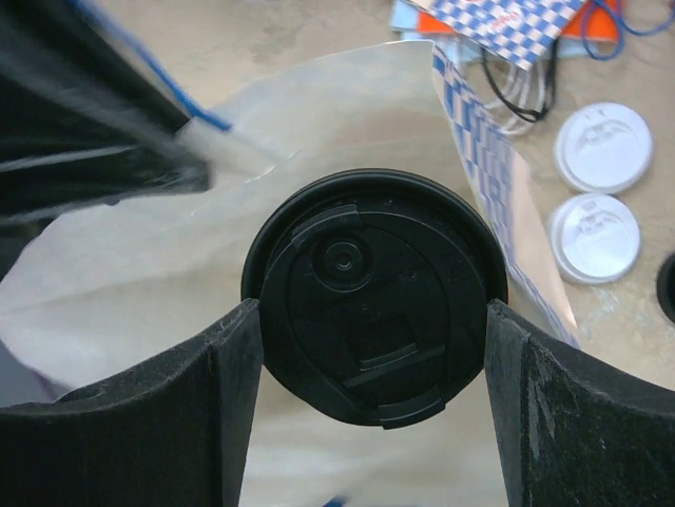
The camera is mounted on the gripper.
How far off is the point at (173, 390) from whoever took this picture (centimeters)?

8.3

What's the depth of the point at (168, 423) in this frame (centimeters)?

8.0

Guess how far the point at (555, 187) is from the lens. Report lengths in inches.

18.1

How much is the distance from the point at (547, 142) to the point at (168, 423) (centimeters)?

48.4

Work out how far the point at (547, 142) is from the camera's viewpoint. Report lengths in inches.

18.4

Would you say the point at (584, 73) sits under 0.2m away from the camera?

No.

